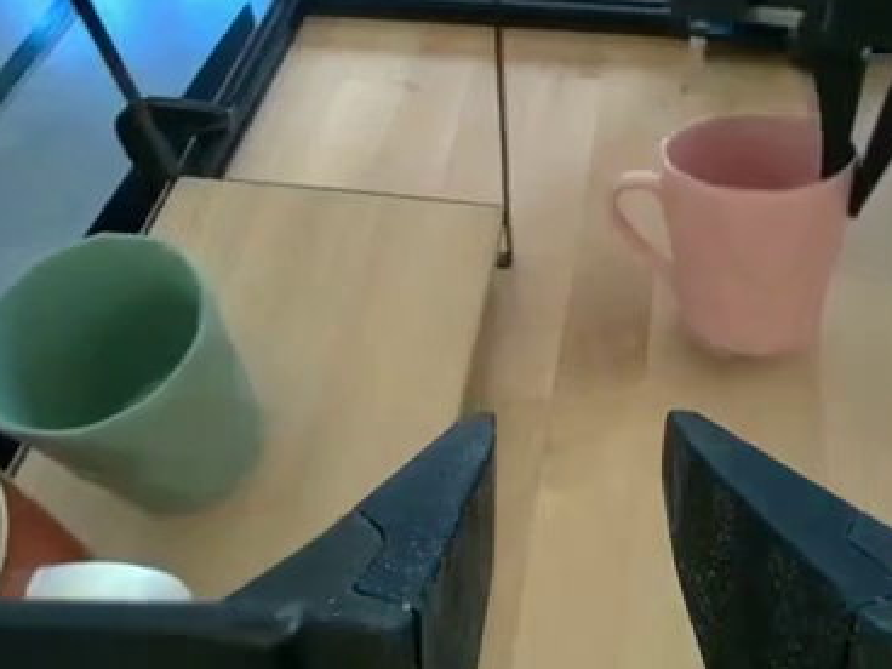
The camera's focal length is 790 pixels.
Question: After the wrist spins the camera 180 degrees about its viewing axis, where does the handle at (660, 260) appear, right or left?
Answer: left

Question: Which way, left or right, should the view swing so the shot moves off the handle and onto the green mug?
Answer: left

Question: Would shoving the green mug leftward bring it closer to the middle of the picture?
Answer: no

